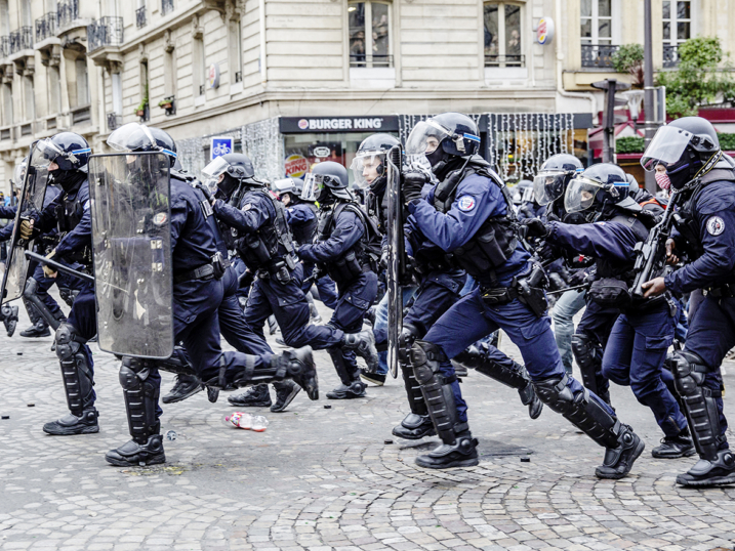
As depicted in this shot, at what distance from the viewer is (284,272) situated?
7067 mm

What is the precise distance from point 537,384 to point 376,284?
127 inches

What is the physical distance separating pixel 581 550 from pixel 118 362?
606cm

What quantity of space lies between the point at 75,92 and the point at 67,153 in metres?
31.6

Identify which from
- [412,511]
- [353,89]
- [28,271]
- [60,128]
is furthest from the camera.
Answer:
[60,128]

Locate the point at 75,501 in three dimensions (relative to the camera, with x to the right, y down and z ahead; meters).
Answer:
(-1.35, 1.05, 4.58)

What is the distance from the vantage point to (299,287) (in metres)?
7.37

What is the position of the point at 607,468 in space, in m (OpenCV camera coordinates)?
(1.20, 0.96, 4.92)

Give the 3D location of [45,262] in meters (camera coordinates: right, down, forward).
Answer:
(-1.80, -0.07, 5.52)

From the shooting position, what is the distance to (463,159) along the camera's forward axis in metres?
5.13

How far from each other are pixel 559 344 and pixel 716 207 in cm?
290

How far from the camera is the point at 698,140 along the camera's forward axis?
4.75 m

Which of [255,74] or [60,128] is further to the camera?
[60,128]

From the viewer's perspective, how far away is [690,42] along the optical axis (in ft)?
70.4

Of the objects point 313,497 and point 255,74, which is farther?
point 255,74

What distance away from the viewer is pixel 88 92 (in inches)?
1370

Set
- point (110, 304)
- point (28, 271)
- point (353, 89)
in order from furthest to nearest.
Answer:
point (353, 89)
point (28, 271)
point (110, 304)

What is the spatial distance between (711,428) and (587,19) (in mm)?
19931

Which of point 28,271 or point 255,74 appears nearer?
point 28,271

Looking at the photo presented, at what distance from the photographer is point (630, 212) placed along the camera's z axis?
18.5 ft

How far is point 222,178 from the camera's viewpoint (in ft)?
23.8

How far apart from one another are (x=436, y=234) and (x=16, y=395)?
4.23 m

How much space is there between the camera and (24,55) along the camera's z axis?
39.1 m
